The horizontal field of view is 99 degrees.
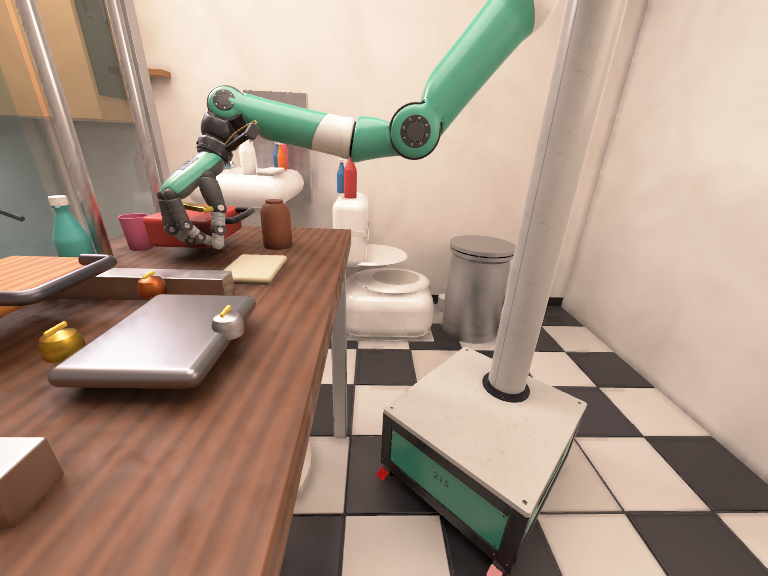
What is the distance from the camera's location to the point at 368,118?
64.8 centimetres

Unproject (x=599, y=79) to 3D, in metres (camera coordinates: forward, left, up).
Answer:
(0.727, -0.479, 0.463)

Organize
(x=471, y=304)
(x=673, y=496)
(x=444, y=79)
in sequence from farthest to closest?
(x=471, y=304), (x=673, y=496), (x=444, y=79)

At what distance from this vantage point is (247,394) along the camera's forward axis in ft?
1.113

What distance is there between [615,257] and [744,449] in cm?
104.4

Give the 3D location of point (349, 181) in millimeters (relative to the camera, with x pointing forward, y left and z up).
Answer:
(1657, 175, 539)

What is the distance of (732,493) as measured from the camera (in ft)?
3.704

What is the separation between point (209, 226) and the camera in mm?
663

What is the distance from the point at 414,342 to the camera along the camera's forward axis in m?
1.920

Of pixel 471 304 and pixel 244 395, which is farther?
pixel 471 304

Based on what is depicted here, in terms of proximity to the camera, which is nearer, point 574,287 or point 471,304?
point 471,304

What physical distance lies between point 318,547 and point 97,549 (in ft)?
3.020

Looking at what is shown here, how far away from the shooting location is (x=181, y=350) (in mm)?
338

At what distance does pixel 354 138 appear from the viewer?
25.31 inches

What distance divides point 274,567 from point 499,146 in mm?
2204

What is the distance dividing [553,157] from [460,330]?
1.262 meters

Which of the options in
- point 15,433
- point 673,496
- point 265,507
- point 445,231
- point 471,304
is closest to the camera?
point 265,507

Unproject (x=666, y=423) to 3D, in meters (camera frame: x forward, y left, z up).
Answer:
(1.414, -1.220, -0.585)

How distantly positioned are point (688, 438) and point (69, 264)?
201.3 centimetres

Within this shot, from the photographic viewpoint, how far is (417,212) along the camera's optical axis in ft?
7.026

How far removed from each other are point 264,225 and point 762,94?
1834mm

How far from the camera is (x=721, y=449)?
4.259 ft

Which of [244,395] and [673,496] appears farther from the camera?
[673,496]
